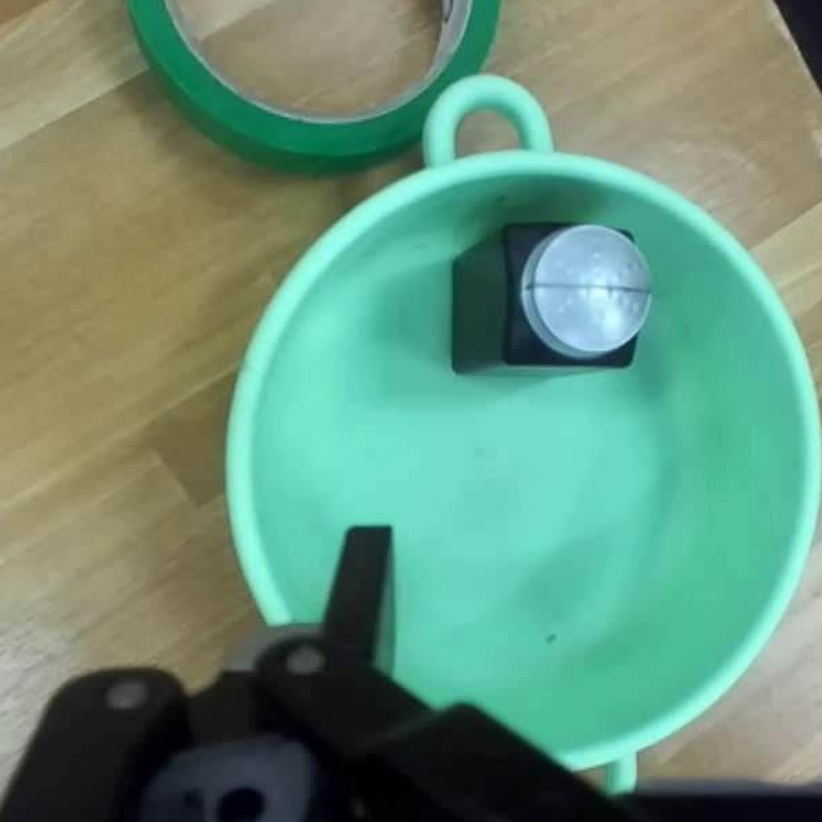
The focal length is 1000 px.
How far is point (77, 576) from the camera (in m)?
0.269
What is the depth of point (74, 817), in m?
0.088
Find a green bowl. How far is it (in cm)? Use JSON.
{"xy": [498, 493], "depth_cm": 29.8}
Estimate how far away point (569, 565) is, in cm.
30.5
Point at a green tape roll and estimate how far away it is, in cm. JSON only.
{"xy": [301, 142], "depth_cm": 25.6}
